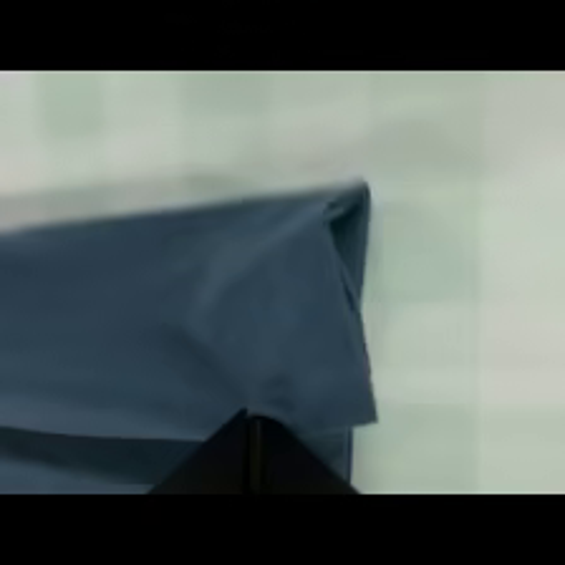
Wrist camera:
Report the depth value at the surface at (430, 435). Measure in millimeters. Its depth is about 238 millimeters.
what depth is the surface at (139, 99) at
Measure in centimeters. 26.5 centimeters.
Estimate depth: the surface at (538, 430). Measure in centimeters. About 22.0 centimeters from the camera.
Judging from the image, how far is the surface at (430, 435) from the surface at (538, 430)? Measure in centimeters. Roughly 4.0 centimeters.
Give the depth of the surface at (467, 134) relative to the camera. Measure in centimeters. Approximately 21.1 centimeters.
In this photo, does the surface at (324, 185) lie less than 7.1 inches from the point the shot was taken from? no
